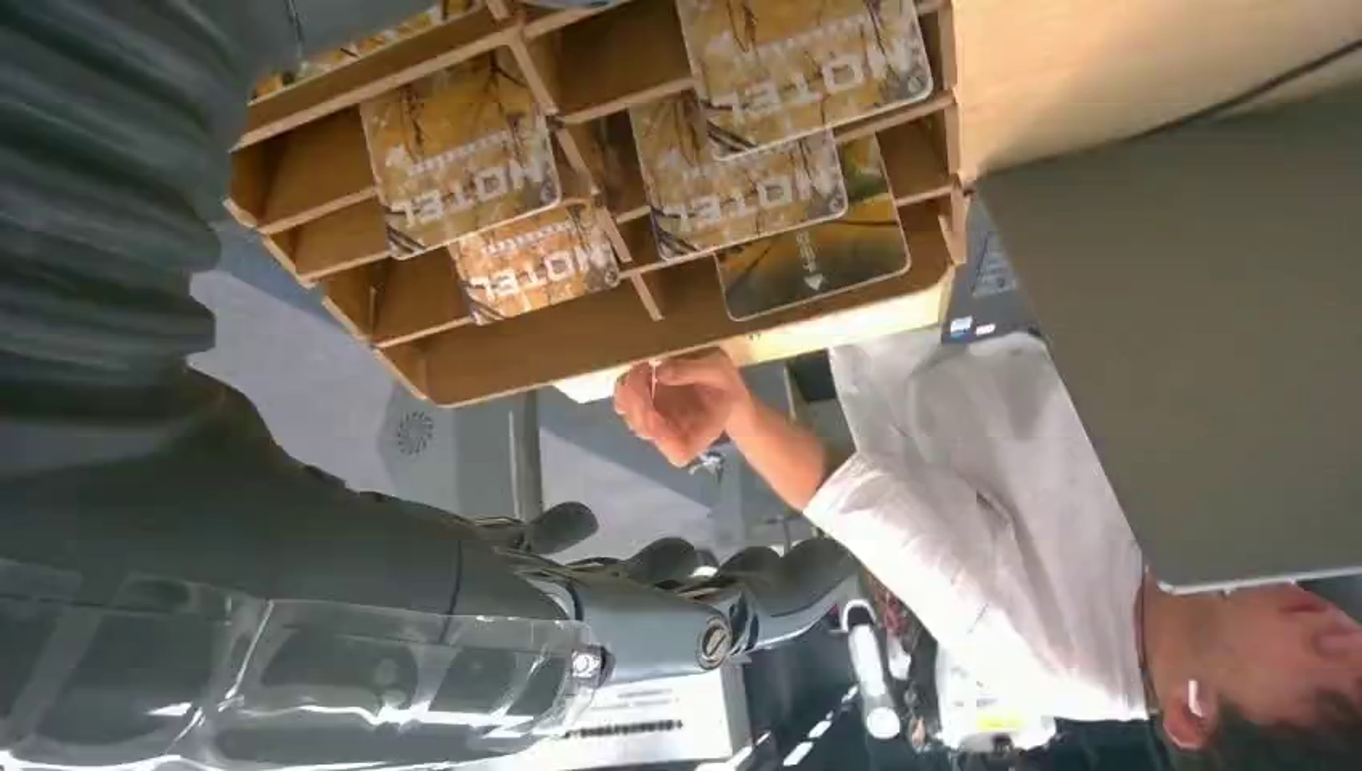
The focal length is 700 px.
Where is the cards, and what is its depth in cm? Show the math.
Position in the image: (460, 155)
Edges: (375, 182), (547, 118)
Size in pixels = √((547 - 375)² + (182 - 118)²) = 184 px
Real size ≈ 5.4 cm
Distance from the camera = focal length × real size / size in pixels = 700 × 5.4 / 184 = 20.5 cm
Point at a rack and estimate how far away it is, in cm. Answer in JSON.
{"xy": [546, 346], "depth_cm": 25.7}
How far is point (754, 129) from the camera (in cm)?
17.8
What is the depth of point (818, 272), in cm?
21.0
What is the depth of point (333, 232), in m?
0.22
